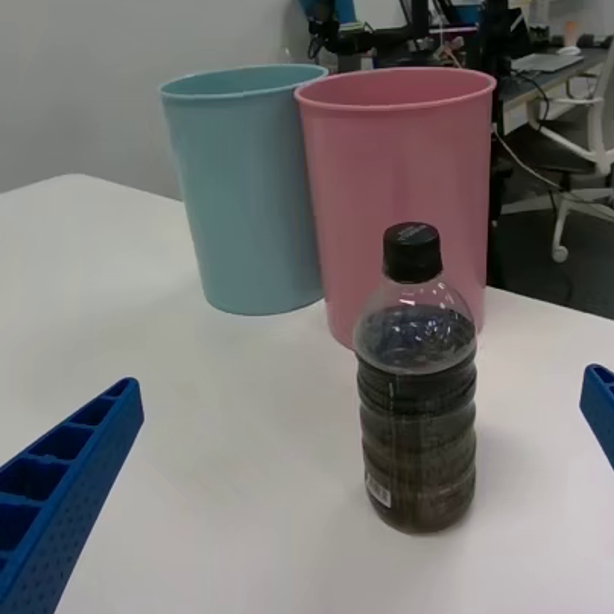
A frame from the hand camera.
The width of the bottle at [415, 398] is 6.5 cm.
